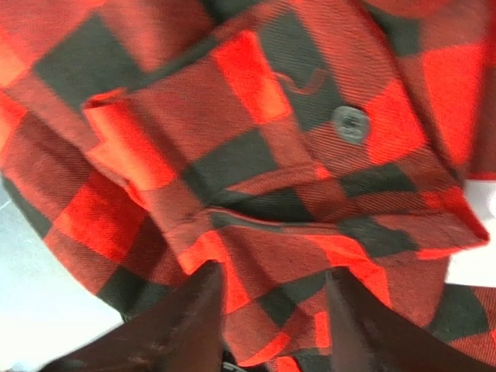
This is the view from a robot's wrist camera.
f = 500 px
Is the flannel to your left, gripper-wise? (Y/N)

Y

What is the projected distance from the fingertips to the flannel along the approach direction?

0.067 metres

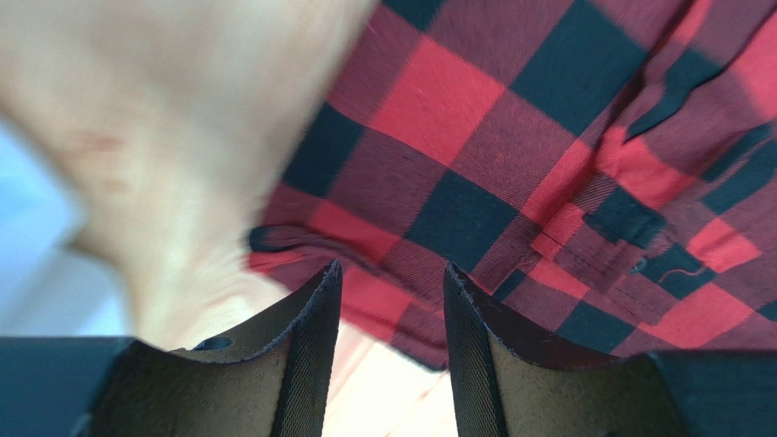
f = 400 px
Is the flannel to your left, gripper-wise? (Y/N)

N

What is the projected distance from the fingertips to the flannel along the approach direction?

0.050 metres

